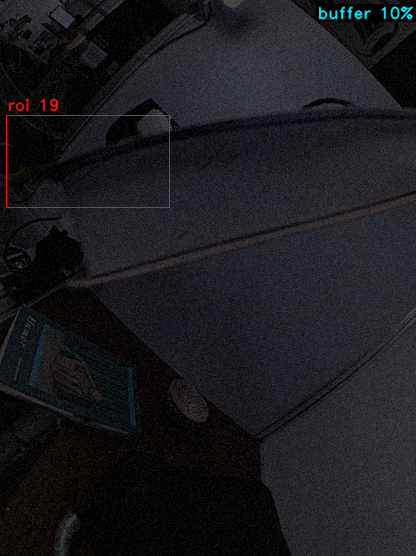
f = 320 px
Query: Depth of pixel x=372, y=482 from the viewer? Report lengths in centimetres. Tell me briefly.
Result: Pixel x=372, y=482 is at a depth of 51.4 cm.
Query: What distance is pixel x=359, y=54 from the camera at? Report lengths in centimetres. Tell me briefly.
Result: The estimated depth of pixel x=359, y=54 from the camera is 184.8 cm.
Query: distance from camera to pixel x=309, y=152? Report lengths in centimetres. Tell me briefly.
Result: Pixel x=309, y=152 lies at roughly 10.5 cm from the camera.
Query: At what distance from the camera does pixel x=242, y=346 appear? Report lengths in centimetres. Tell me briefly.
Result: The depth of pixel x=242, y=346 is 85.4 cm.
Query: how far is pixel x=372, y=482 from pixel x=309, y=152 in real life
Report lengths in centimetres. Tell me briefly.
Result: Taking depth into account, pixel x=309, y=152 and pixel x=372, y=482 are 69.3 cm apart.
